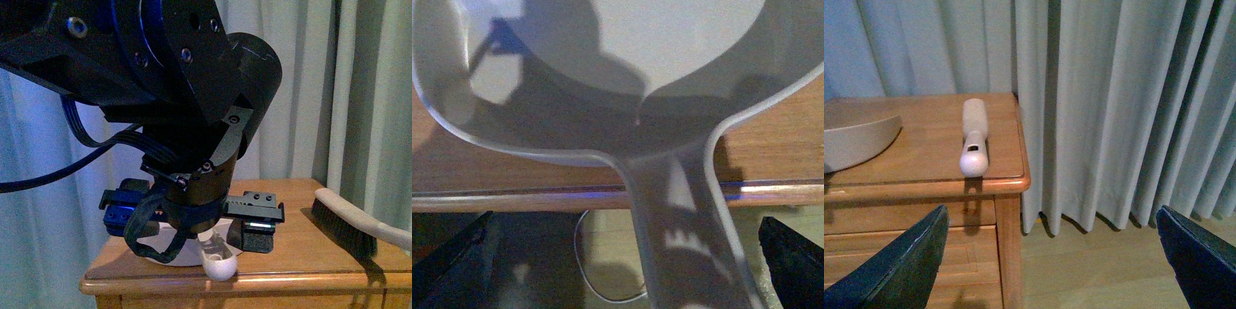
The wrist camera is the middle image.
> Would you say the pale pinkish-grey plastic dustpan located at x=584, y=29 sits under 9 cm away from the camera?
no
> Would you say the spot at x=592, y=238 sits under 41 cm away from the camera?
no
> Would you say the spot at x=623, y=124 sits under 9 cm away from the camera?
no
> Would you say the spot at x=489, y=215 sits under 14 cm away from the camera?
yes
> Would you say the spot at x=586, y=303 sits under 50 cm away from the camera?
no
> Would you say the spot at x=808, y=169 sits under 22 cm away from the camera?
yes
